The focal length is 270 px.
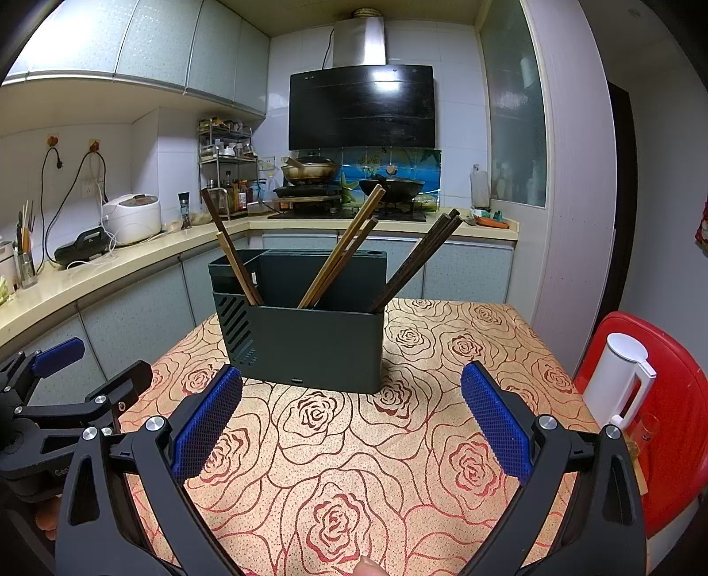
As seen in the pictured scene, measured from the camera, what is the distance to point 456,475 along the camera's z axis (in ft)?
0.668

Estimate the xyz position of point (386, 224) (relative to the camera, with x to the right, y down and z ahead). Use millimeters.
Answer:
(139, -266, 1074)

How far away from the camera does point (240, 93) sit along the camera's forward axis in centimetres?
117.7

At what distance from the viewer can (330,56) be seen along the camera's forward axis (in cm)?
123.1

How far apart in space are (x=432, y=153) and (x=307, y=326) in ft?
4.827

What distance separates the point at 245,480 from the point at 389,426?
0.163 metres

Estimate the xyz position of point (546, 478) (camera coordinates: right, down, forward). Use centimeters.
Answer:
(4.4, 4.2, 3.8)

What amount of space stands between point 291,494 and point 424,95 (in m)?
1.652

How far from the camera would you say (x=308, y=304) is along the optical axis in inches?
11.56

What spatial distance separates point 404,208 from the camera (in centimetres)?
128.4

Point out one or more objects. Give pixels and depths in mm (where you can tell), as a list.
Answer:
- table (336, 465): 225 mm
- utensil holder (305, 341): 307 mm
- chair (682, 434)

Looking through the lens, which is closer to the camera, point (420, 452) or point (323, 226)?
point (420, 452)

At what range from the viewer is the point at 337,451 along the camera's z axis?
0.794 ft

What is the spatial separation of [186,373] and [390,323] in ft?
1.184

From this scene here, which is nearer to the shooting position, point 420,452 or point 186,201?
point 420,452

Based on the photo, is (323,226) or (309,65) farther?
(309,65)

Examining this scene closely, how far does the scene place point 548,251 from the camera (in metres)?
0.701

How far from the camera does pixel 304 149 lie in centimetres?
148.2
